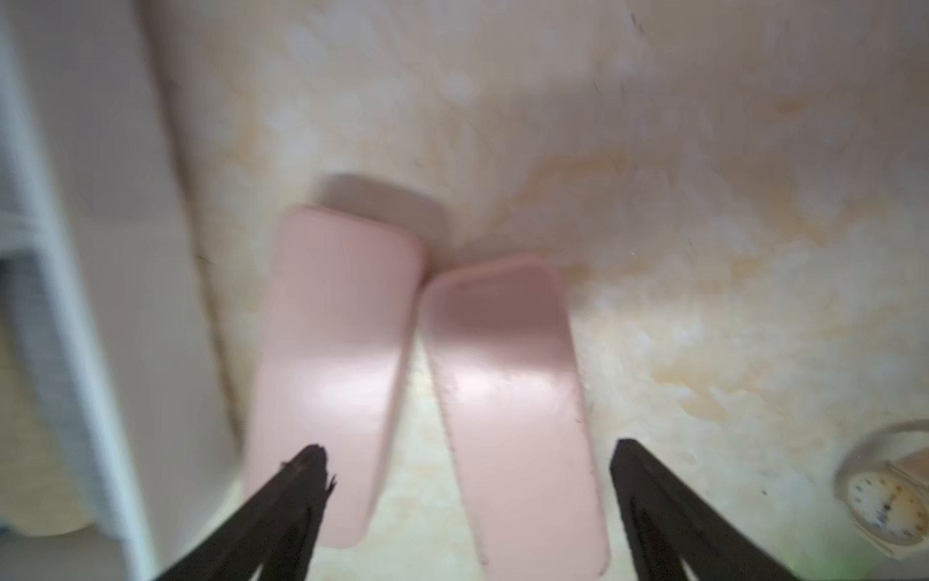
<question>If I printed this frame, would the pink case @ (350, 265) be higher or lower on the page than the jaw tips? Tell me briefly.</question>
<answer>In the frame, the pink case @ (350, 265) appears higher than the jaw tips.</answer>
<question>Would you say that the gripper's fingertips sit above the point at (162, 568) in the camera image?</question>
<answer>Yes.</answer>
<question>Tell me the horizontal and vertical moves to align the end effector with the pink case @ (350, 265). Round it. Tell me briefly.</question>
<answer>Approximately 6 cm to the left and 3 cm up.</answer>
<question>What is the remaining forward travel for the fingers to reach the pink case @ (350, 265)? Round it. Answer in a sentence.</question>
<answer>The pink case @ (350, 265) is 8 cm ahead.</answer>
